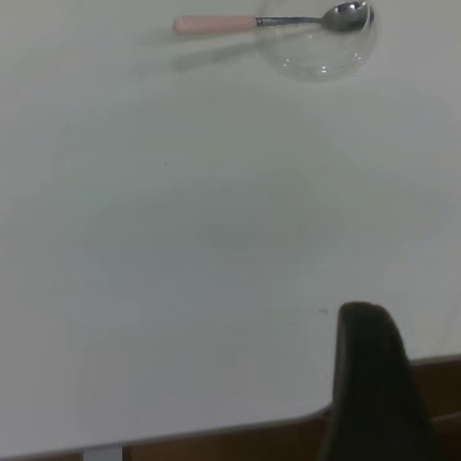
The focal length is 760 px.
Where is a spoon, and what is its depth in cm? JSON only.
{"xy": [346, 18], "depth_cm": 55.0}
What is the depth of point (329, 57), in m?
0.543
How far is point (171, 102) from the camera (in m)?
0.538
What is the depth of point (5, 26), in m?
0.576
